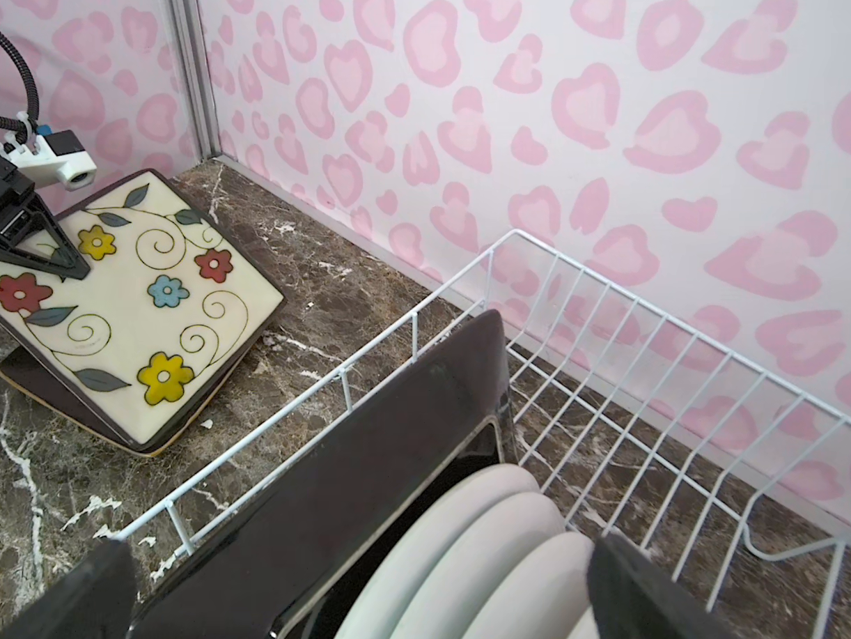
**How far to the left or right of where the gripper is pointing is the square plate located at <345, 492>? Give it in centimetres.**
left 0.7

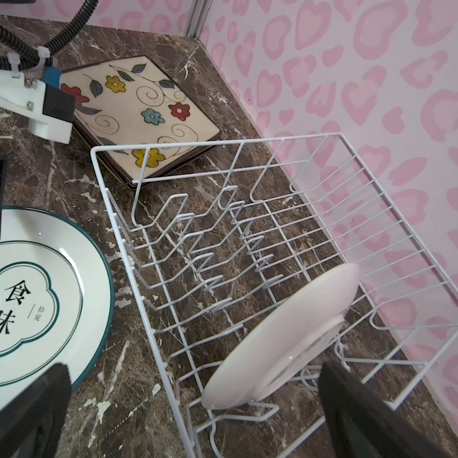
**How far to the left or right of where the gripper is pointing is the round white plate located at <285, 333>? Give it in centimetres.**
right 6.9

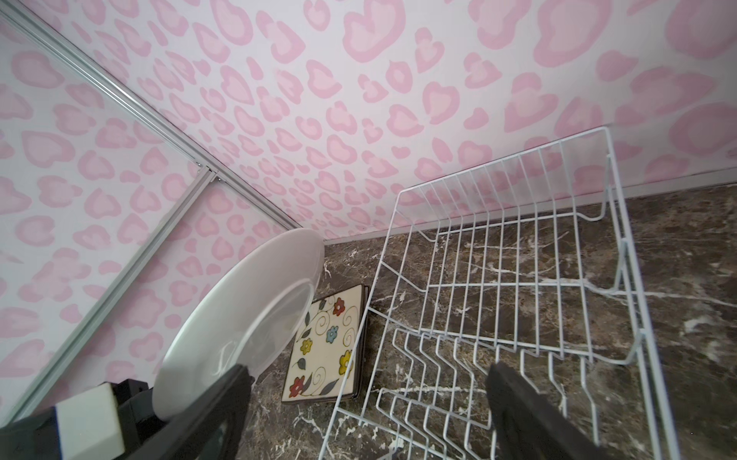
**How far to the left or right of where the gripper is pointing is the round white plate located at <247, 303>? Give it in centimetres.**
left 9.4

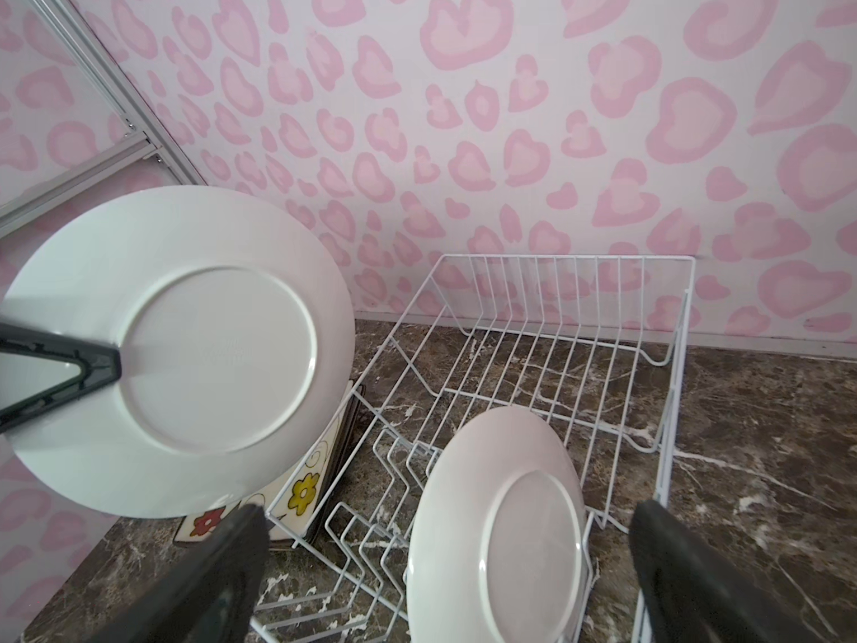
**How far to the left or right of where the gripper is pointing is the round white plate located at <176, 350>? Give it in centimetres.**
left 15.0

